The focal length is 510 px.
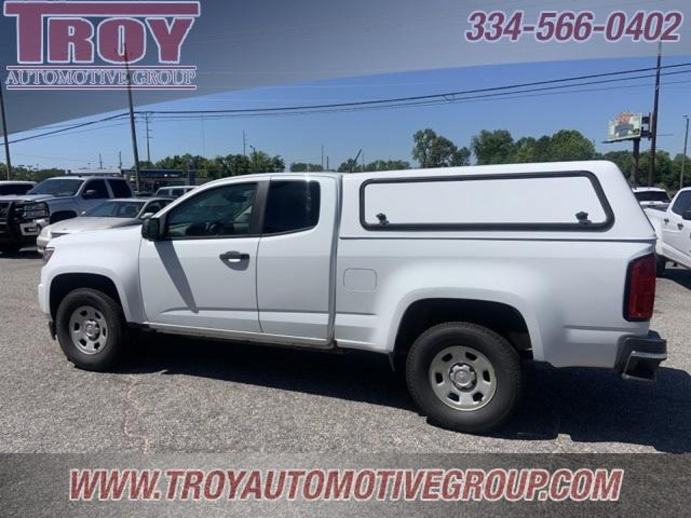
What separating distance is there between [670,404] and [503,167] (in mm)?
2492

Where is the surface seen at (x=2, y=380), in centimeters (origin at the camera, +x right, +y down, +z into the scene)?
(-318, 113, 471)

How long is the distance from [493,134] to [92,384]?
34.6m

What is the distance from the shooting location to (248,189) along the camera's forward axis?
175 inches

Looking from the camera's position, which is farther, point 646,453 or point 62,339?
point 62,339

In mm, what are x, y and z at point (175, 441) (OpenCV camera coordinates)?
(-1192, 1284, 3574)

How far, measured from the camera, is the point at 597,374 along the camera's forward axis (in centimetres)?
493

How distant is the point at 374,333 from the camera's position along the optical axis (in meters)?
3.88

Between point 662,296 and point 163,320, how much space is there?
817 cm

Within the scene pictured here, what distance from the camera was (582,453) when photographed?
3.43 metres

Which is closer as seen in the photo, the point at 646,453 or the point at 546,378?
the point at 646,453

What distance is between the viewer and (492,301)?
3.48 metres

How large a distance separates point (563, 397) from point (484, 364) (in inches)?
47.9

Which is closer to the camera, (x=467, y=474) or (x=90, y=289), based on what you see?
(x=467, y=474)

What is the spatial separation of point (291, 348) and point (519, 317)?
2.17 meters

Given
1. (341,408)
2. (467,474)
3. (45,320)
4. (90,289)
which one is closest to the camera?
(467,474)

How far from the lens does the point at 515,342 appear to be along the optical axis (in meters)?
3.69

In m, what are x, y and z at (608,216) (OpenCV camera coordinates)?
(1.70, -0.27, 3.29)

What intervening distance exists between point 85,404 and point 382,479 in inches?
102

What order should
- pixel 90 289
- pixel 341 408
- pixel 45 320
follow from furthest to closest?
pixel 45 320
pixel 90 289
pixel 341 408

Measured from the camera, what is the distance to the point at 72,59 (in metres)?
20.3

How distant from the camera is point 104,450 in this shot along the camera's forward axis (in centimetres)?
344

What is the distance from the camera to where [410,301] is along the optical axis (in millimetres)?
3688
